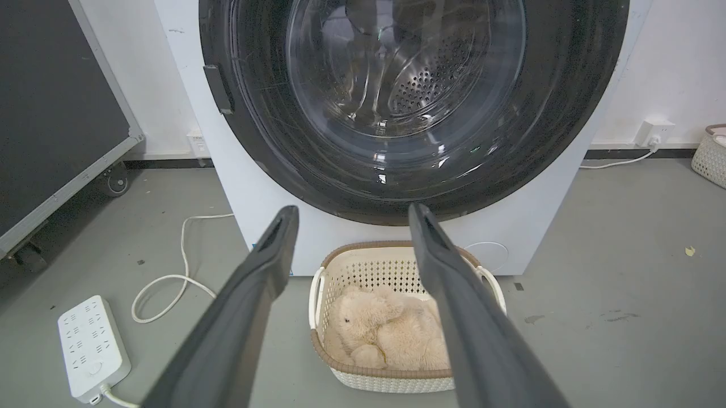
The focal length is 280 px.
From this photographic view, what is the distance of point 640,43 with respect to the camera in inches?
31.04

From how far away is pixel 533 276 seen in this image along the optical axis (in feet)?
2.181

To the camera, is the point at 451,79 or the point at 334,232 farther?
the point at 334,232

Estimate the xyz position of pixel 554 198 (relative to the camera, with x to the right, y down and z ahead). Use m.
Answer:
(0.345, -0.001, 0.484)

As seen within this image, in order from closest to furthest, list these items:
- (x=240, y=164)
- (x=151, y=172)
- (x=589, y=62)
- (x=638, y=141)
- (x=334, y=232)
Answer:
(x=589, y=62), (x=240, y=164), (x=334, y=232), (x=638, y=141), (x=151, y=172)

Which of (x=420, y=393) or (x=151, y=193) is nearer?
(x=420, y=393)

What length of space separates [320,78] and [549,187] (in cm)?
42.1

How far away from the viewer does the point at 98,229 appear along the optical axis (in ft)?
2.927

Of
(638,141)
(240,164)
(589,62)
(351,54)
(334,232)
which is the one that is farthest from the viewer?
(638,141)

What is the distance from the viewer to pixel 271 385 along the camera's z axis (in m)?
0.504

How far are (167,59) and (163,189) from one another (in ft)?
1.552

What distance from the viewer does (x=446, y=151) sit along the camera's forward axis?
448mm

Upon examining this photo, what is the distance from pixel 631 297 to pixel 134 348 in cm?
110.7

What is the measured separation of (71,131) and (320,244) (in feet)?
2.877

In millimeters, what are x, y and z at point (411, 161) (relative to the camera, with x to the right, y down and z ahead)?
(85, -62, 463)

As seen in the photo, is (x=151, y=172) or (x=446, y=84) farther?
(x=151, y=172)

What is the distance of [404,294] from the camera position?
602 millimetres

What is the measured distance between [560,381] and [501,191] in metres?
0.380

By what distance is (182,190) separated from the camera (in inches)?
40.82

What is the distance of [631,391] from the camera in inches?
18.09

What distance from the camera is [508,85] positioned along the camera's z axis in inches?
14.84

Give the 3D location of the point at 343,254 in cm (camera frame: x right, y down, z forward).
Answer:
(-3.3, 11.1, 55.2)

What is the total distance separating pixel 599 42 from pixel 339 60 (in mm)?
316
